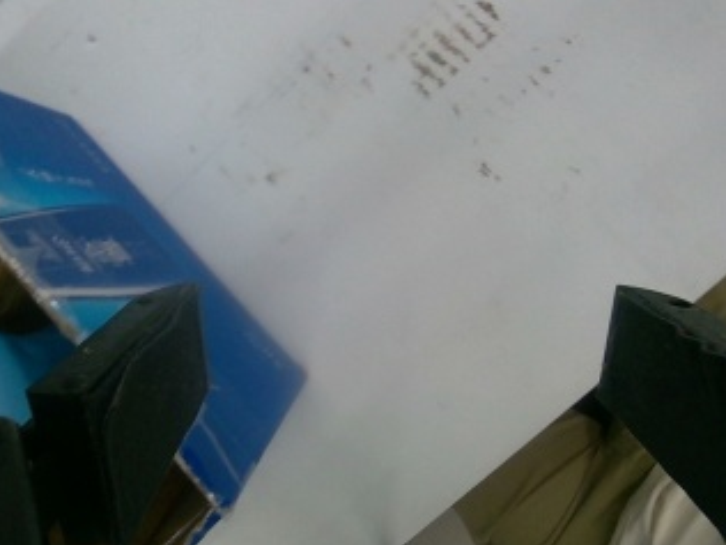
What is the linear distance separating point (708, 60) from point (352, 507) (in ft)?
1.268

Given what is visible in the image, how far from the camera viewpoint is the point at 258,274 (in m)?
0.347

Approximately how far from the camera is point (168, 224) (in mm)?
342

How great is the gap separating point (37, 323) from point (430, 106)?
28.7 centimetres

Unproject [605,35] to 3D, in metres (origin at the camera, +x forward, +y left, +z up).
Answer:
(0.326, -0.158, 0.154)

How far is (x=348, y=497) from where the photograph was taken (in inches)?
14.15

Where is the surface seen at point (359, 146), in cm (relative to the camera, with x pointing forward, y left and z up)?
(33.7, 0.3, 8.5)

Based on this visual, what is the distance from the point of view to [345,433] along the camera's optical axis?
35.5 centimetres

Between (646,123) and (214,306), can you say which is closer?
(214,306)

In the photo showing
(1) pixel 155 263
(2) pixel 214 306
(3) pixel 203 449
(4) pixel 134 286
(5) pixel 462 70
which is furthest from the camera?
(5) pixel 462 70

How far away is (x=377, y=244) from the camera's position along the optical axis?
1.124ft

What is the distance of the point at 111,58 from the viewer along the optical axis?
337mm

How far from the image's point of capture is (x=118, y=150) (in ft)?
1.122

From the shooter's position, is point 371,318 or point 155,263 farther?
point 371,318

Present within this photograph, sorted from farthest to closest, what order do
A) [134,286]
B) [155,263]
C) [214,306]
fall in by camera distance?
1. [214,306]
2. [155,263]
3. [134,286]

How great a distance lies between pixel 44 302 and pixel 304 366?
0.196 m

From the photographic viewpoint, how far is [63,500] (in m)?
0.064

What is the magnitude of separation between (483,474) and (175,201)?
290 mm

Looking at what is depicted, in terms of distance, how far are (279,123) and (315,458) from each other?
237 millimetres

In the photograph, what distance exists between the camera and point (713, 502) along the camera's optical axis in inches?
2.82

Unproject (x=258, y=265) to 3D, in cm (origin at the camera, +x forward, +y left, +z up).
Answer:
(34.6, 7.3, 0.5)

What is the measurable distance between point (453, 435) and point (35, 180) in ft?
0.974

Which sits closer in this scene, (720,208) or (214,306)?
(214,306)
